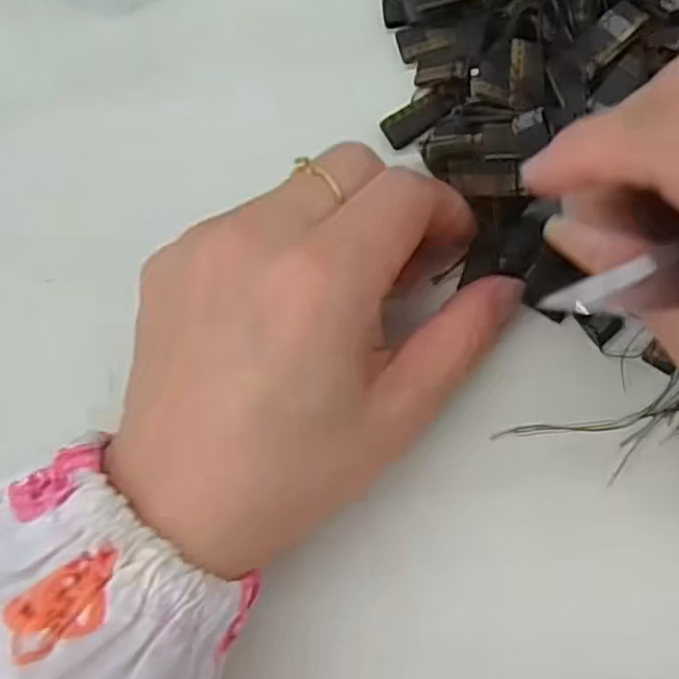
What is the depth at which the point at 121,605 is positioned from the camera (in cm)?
15.8

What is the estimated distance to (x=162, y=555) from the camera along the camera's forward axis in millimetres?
159

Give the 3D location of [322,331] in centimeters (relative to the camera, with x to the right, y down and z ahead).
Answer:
(-0.2, -0.1, 15.8)

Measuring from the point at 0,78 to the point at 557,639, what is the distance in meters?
0.268

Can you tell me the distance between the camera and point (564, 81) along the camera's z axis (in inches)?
7.51

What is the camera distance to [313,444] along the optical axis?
6.62 inches

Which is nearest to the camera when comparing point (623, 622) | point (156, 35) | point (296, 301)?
point (296, 301)

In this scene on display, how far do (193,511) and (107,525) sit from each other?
18 millimetres

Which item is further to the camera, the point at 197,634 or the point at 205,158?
the point at 205,158

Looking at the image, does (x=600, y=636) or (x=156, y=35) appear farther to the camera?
(x=156, y=35)

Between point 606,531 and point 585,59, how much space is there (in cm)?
13.2

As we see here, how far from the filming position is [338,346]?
162mm

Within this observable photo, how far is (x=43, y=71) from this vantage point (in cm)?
28.1

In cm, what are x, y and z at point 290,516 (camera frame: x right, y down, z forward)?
(-1.1, 4.6, 18.2)

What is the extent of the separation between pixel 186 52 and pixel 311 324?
154mm

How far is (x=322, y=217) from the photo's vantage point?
17.1 cm

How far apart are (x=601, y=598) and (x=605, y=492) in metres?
0.031

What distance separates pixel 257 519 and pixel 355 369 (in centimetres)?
4.4

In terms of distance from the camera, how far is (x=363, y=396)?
172mm

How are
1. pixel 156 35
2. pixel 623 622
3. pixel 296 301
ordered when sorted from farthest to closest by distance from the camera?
pixel 156 35 > pixel 623 622 > pixel 296 301

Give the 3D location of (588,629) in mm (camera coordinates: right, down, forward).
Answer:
(72, 85, 187)

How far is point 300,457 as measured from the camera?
6.63 inches

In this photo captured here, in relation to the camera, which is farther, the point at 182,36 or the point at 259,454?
the point at 182,36
